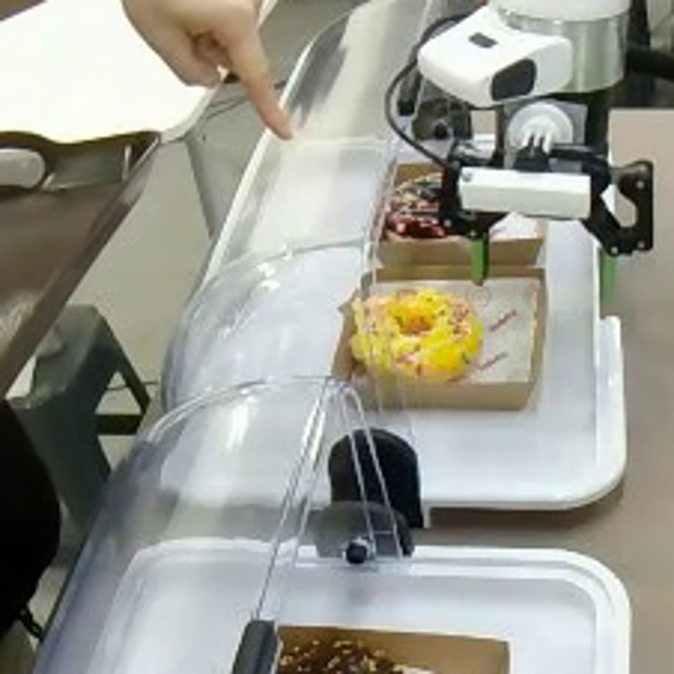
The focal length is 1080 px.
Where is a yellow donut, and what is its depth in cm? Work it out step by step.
Position in the image: (410, 332)
Edge pixels: (356, 334), (481, 334)
Size in the image = 481 - 356 = 125 px
Physical size ≈ 9.1 cm
Depth = focal length × physical size / size in the image = 1080 × 9.1 / 125 = 78.6 cm
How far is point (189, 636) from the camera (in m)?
0.612
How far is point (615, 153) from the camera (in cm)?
97.3
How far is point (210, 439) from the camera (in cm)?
72.7
